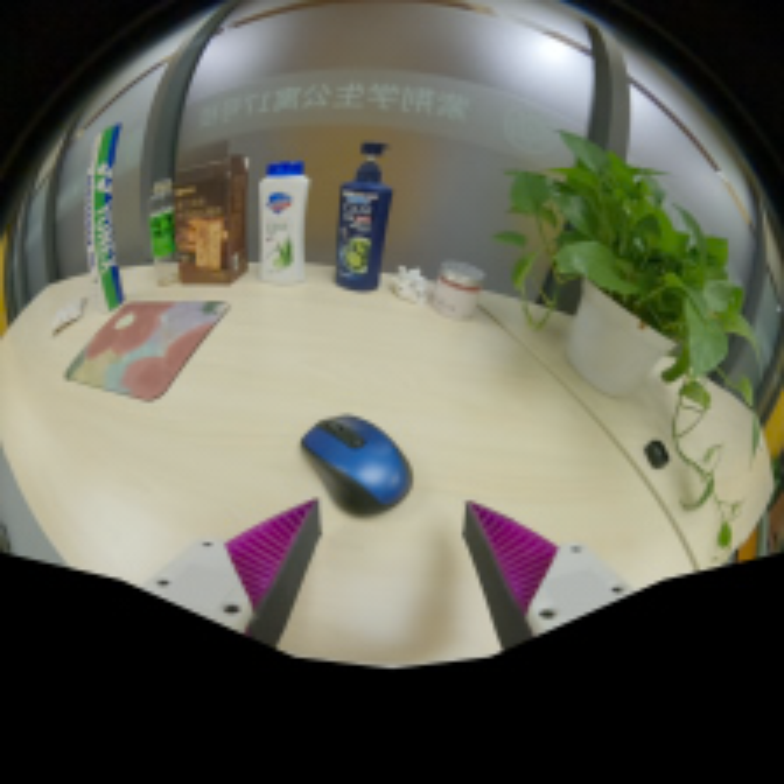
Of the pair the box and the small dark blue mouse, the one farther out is the box.
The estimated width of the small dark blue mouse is five centimetres.
